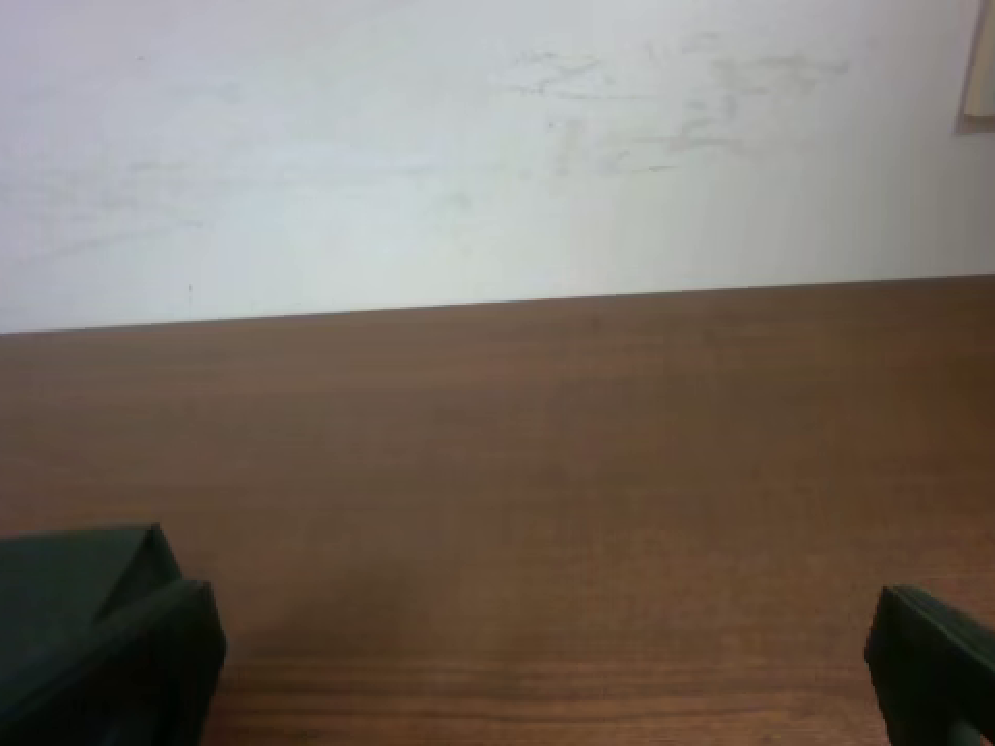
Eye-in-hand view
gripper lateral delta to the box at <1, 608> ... 18.5 centimetres left
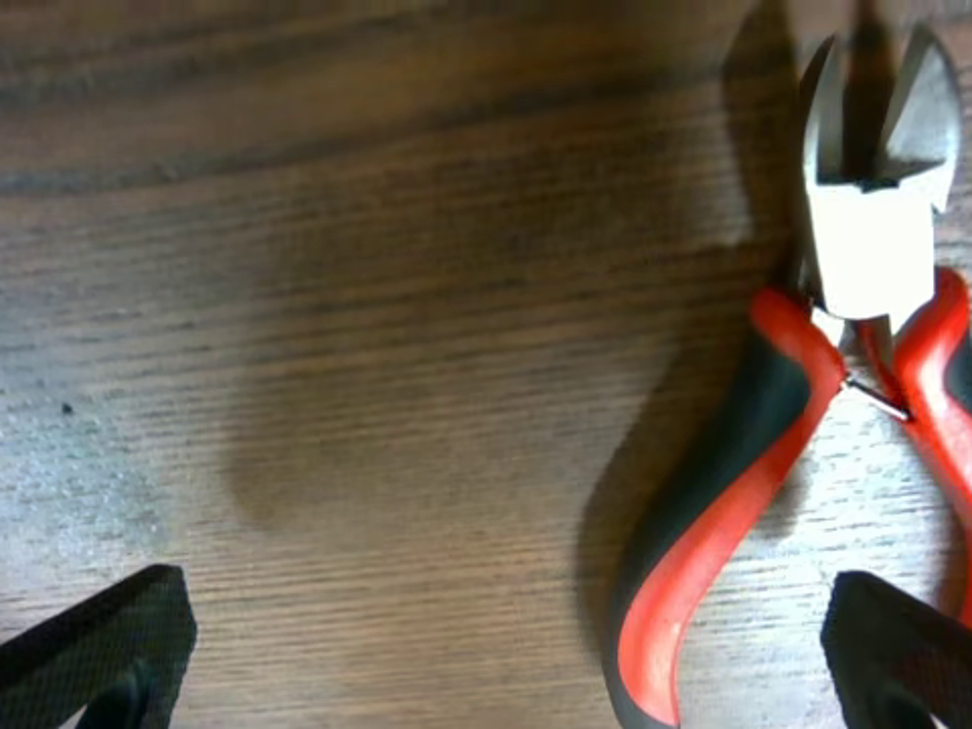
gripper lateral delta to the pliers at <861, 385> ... 4.6 centimetres right
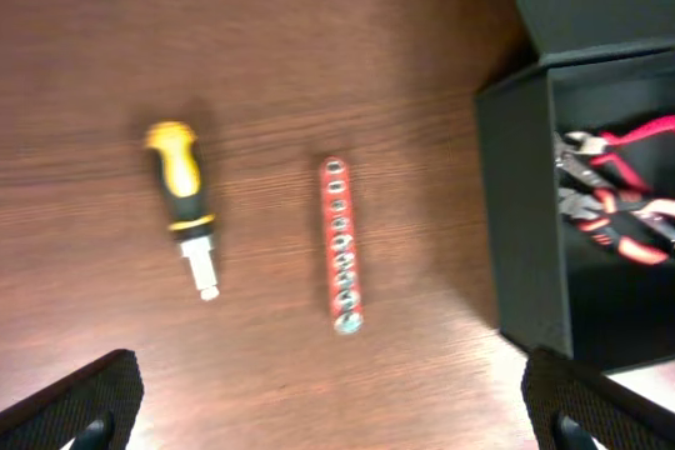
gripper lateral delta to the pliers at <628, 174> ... 21.4 centimetres right
